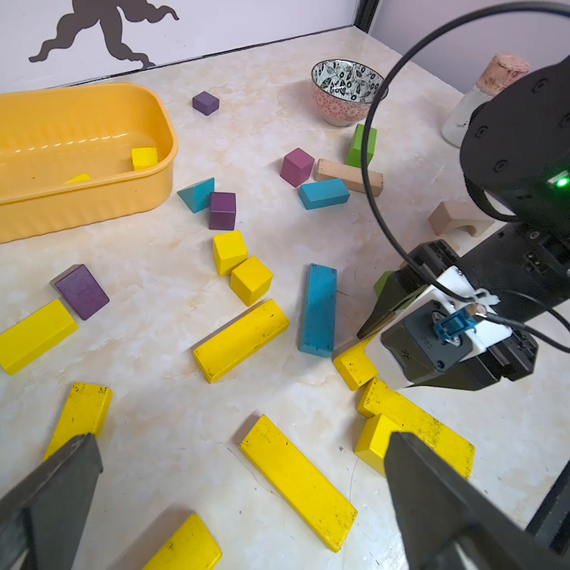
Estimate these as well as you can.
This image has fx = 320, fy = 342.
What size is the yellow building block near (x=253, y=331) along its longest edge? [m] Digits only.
0.091
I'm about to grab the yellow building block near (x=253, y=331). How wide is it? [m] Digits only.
0.032
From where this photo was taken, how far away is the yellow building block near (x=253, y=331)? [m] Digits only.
0.294
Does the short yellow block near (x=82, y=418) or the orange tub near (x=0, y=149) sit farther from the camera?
orange tub
